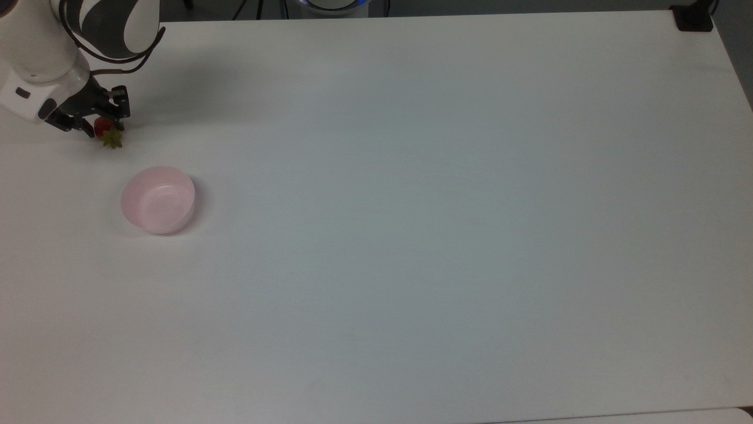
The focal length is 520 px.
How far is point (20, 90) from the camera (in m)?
0.73
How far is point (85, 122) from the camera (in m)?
0.92
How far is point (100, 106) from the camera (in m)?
0.87
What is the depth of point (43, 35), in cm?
66.1
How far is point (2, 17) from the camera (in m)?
0.61
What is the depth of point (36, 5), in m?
0.64
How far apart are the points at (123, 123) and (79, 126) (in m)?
0.07
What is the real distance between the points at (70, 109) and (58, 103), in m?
0.05
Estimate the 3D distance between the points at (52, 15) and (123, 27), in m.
0.10
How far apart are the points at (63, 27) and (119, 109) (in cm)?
20.7
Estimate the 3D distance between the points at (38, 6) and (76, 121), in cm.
26.6
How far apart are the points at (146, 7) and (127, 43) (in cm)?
5.2
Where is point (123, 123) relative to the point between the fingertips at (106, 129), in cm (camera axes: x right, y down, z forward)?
3.6, -0.8, -1.0
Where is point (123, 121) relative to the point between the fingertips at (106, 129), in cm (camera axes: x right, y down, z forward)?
3.7, -1.3, -1.2
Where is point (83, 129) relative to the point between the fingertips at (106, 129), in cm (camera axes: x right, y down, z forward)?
-2.1, 0.7, -3.8
